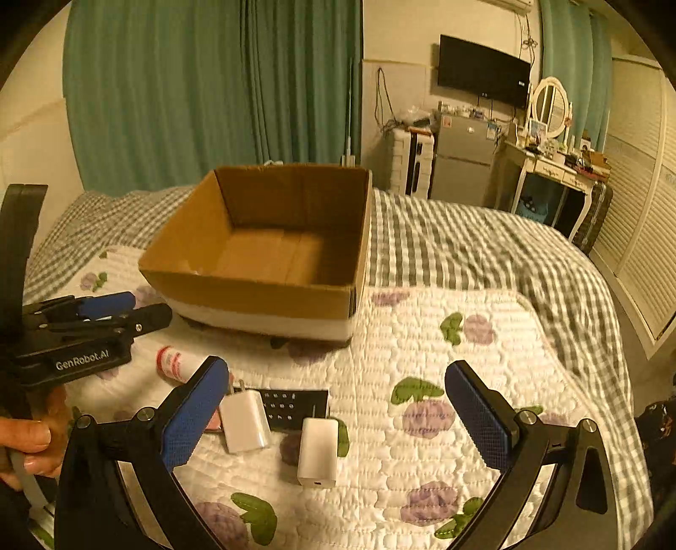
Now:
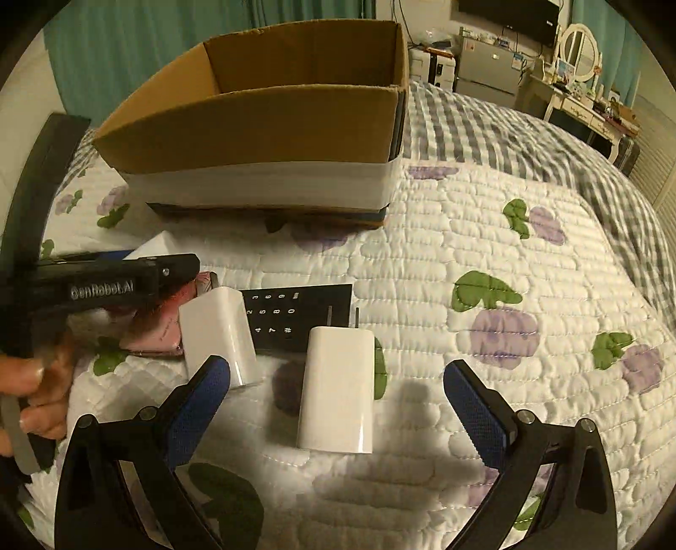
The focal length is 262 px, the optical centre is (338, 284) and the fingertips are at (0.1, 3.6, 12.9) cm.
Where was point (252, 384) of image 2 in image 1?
[267, 446]
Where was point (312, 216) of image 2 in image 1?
[302, 340]
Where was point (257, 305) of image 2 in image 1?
[268, 400]
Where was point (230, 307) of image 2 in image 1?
[254, 403]
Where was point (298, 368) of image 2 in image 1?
[296, 439]
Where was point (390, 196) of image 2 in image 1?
[353, 330]
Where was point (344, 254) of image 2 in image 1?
[323, 367]
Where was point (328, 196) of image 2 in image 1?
[312, 333]
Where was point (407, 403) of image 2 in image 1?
[361, 458]
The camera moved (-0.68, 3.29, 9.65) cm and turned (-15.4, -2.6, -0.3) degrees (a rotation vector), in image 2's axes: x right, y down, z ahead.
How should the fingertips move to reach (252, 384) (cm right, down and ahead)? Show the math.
In image 1: (267, 446)
Lens distortion: too large to triangulate
Depth by eye: about 12.0 cm
Right of the camera: about -4.4 cm
Down from the camera: about 5.1 cm
From the fingertips = (right, down, depth) - fingertips = (-4.4, 5.1, 12.0) - (0.1, 3.6, 12.9) = (-4.5, 1.5, -0.9) cm
If I closed now, would that point be between the fingertips? maybe
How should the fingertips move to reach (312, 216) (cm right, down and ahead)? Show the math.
In image 1: (302, 340)
Lens distortion: too large to triangulate
Depth by eye: about 17.8 cm
Right of the camera = (x - centre x) * depth / focal length = (312 - 338) * 17.8 / 262 = -1.8 cm
Down from the camera = (y - centre y) * depth / focal length = (216 - 284) * 17.8 / 262 = -4.6 cm
From the fingertips = (right, down, depth) - fingertips = (-1.8, -4.6, 17.8) - (0.1, 3.6, 12.9) = (-1.9, -8.2, 4.9) cm
If I closed now, would that point be between the fingertips? no
